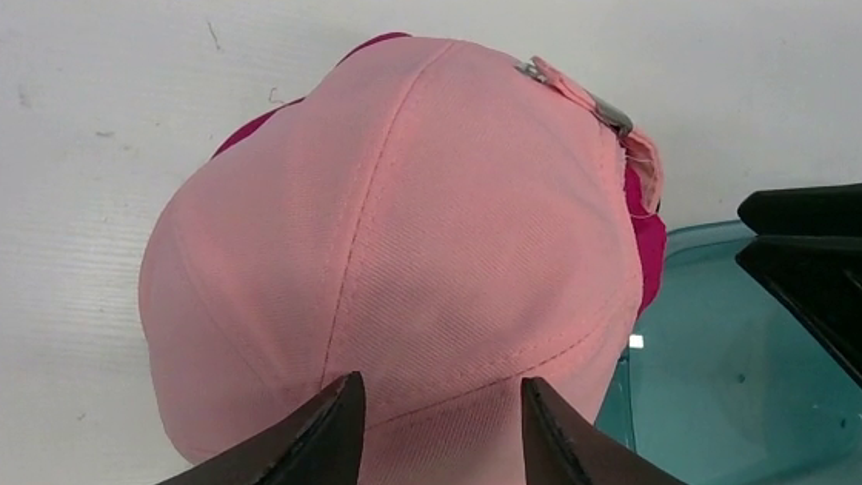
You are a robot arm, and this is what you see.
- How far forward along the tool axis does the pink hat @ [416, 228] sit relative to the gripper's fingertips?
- 3.9 cm.
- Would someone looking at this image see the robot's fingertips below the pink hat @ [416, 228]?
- Yes.
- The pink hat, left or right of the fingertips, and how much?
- 0.9 cm left.
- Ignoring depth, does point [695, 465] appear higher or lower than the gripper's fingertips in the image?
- Lower.
